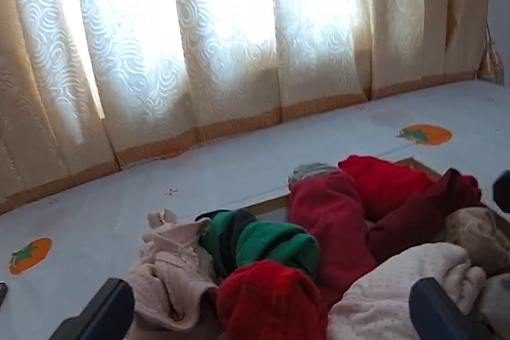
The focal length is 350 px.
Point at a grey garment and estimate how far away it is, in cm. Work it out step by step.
Position in the image: (303, 171)
Opposite edges: (289, 177), (330, 164)
Size in pixels = √((330 - 289)² + (177 - 164)²) = 43 px
True size ≈ 4.2 cm
Distance from the camera = focal length × true size / size in pixels = 350 × 4.2 / 43 = 34.2 cm
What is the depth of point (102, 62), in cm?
47.8
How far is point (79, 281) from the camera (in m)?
0.33
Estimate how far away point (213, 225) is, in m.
0.28
